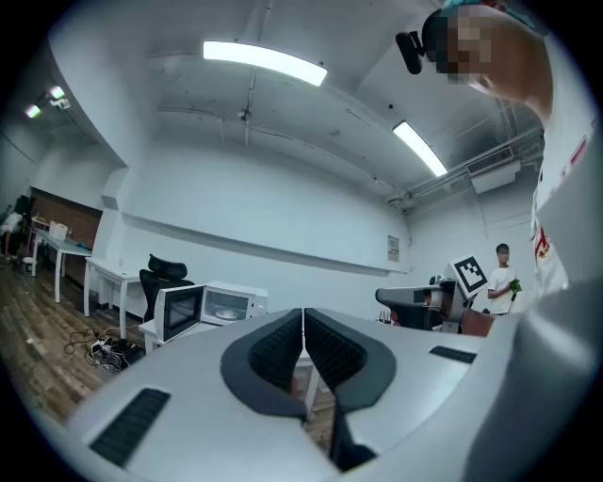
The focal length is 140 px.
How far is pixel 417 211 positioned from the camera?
3000 mm

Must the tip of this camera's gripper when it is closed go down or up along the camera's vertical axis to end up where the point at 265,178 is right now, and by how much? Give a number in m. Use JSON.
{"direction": "up", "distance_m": 1.041}

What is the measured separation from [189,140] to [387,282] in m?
4.70

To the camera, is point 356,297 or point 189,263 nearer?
point 189,263

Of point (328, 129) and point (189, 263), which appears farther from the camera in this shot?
point (328, 129)

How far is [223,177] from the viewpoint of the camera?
1866 millimetres

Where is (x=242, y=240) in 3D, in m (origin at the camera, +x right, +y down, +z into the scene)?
(-0.789, -0.005, 1.826)

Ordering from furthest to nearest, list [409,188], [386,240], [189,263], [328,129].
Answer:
[386,240], [409,188], [328,129], [189,263]

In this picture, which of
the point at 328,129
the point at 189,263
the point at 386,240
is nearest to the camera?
the point at 189,263

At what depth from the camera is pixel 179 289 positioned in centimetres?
52.7

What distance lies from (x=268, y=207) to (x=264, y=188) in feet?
1.04

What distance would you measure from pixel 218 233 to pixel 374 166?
9.671 ft

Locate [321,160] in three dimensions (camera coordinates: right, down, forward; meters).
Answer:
(0.366, -1.449, 2.339)

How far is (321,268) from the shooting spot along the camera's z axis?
2.31m

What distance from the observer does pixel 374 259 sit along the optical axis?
257.2 centimetres

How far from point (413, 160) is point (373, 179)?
0.88m

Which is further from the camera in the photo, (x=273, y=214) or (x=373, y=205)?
(x=373, y=205)

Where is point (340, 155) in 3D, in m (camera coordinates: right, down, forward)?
(0.657, -1.430, 2.128)

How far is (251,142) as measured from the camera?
6.763 feet

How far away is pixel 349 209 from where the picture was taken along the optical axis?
256.6 cm

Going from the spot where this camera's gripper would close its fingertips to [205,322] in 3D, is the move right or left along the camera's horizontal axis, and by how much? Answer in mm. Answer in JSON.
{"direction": "left", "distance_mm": 618}

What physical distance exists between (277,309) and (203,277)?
112.9 centimetres

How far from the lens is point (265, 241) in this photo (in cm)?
192.9

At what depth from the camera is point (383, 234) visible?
2.80 meters

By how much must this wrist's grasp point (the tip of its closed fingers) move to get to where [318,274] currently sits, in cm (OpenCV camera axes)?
(28.0, 49.8, 216.7)

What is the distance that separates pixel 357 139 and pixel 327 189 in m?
1.00

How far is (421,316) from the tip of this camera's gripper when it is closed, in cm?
19.0
